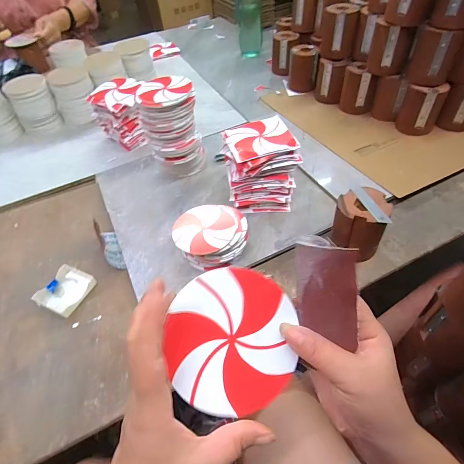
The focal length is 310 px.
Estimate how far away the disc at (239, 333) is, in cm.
22.9
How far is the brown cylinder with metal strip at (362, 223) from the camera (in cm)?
51.1
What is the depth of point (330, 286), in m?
0.218
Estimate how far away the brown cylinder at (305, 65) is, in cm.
86.8
